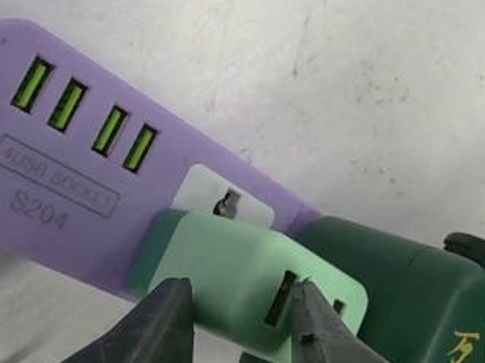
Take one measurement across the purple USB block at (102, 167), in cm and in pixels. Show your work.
Actual span: about 4.8 cm
Opposite edges: (40, 263), (149, 97)
Span in the image = sqrt((149 - 40)^2 + (263 - 97)^2) = 199 px
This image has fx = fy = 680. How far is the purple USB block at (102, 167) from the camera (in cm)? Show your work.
Distance from the camera = focal length * actual span / span in the image = 680 * 4.8 / 199 = 16.4 cm
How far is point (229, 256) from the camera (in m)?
0.15
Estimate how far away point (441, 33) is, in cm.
27.8
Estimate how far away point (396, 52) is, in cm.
26.4
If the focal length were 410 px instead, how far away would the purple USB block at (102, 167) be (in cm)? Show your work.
Distance from the camera = focal length * actual span / span in the image = 410 * 4.8 / 199 = 9.9 cm
